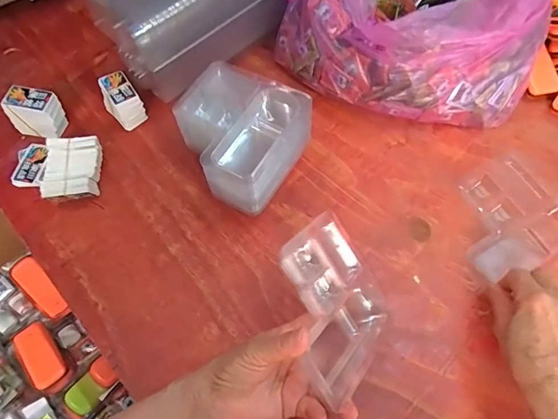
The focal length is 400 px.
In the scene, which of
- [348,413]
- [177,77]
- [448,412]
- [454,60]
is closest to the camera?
[348,413]

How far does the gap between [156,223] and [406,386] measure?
1.001 ft

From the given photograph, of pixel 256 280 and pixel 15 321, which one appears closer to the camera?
pixel 256 280

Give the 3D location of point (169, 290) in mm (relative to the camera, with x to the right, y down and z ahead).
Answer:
(-112, 84, 407)

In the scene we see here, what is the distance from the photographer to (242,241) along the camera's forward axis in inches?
17.00

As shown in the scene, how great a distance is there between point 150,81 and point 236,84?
141 mm

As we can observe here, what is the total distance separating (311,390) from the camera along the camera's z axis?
1.098 feet

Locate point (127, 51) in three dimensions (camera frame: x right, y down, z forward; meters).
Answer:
(-0.179, -0.187, 0.467)

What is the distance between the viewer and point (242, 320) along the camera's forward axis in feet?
1.294

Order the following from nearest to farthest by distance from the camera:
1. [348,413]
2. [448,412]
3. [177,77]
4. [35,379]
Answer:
[348,413] < [448,412] < [177,77] < [35,379]

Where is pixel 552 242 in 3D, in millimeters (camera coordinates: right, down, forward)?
(289, 35, 418)

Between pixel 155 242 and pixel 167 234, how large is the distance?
1.5 centimetres

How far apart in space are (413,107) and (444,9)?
10.7 cm

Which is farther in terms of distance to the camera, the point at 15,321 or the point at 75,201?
the point at 15,321

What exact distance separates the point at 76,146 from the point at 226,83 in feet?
0.600

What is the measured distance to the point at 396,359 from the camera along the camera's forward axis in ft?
1.230

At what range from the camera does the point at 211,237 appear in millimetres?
432

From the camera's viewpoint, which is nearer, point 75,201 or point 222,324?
point 222,324

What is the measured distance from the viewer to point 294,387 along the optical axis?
334 millimetres

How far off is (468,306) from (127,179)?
1.322 ft

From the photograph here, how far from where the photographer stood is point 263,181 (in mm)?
401

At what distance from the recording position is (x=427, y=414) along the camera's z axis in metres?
0.353

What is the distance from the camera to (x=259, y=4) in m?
0.522
